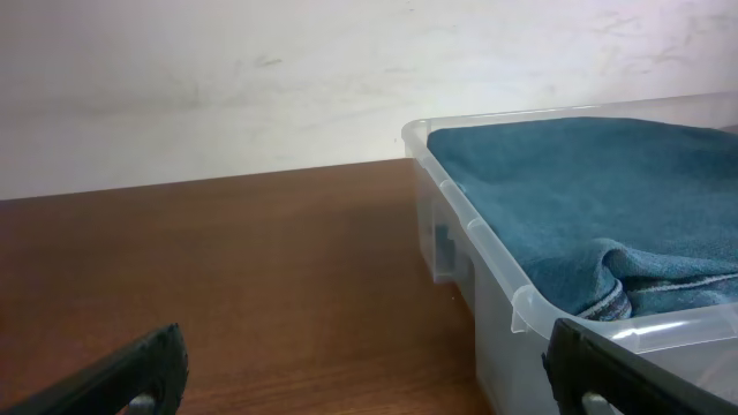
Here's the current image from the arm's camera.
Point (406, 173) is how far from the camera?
About 59.0 cm.

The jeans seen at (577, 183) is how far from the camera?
About 28.2 cm.

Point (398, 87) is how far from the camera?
About 58.3 cm.

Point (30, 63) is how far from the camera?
About 49.7 cm.

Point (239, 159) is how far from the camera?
About 60.2 cm.

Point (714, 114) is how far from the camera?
About 40.5 cm.

